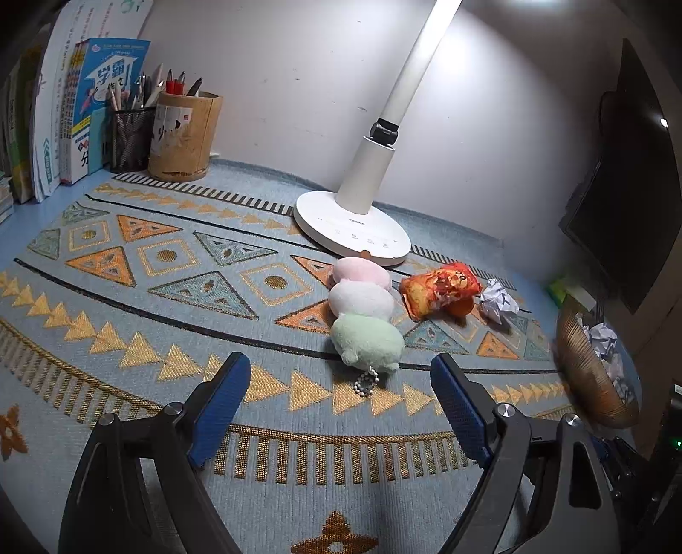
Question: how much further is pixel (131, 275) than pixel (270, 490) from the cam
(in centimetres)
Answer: 6.0

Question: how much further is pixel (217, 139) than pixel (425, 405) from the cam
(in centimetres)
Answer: 15.9

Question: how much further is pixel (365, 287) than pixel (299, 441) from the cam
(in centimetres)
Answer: 7.7

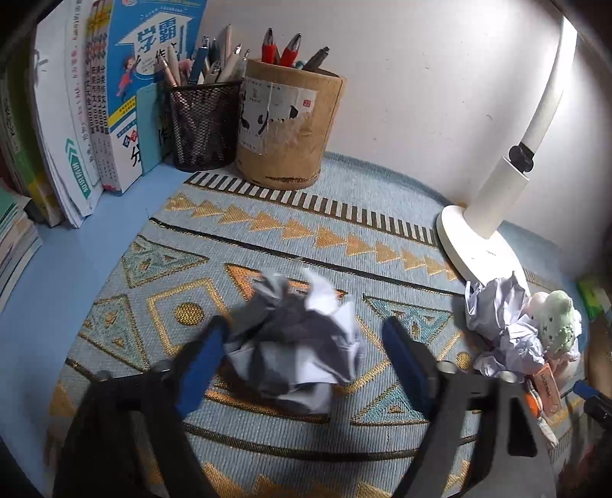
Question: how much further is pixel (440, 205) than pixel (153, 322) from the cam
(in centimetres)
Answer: 16.4

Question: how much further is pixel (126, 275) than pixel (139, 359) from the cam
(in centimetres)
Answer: 3.1

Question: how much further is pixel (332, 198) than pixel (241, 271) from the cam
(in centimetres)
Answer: 7.9

